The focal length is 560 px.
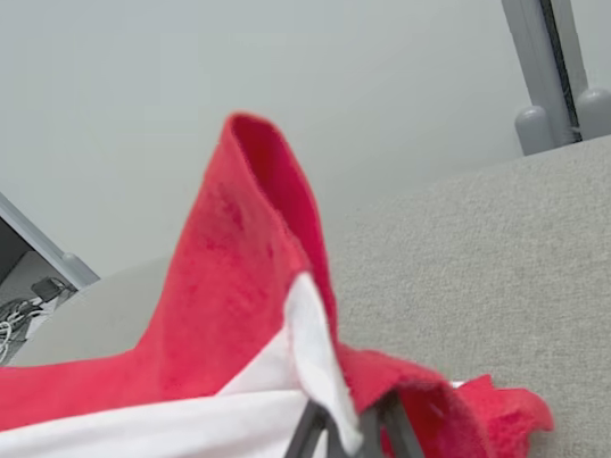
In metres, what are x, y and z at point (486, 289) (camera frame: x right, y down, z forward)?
(0.096, 0.032, 0.294)

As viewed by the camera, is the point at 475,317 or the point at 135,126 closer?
the point at 475,317

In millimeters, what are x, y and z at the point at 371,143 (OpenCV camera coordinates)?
(92, -115, 810)

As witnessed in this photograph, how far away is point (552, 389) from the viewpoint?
8.74 inches

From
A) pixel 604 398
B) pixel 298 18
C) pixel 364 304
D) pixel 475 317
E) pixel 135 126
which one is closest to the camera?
pixel 604 398

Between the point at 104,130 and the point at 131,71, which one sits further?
the point at 104,130

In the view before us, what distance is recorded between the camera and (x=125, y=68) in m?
0.87

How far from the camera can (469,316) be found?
283 mm

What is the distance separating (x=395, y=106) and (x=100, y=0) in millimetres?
406

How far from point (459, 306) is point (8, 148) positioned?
3.285 ft

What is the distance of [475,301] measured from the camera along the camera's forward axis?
0.950 ft

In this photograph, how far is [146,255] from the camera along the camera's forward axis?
1147 mm

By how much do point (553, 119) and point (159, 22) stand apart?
51.5cm

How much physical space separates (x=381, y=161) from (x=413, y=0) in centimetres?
21.6

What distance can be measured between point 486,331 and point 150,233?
0.92 metres

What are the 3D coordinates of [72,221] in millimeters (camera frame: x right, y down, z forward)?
(-458, -11, 1157)

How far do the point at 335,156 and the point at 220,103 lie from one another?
0.581ft

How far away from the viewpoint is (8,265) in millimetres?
2350

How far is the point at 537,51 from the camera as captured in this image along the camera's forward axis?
663 mm

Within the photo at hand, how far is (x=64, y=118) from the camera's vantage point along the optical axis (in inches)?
38.30

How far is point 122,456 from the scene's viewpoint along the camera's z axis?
12.6 centimetres

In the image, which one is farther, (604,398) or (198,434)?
(604,398)

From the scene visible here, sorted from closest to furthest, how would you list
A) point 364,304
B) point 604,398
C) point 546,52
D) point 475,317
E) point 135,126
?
point 604,398 → point 475,317 → point 364,304 → point 546,52 → point 135,126
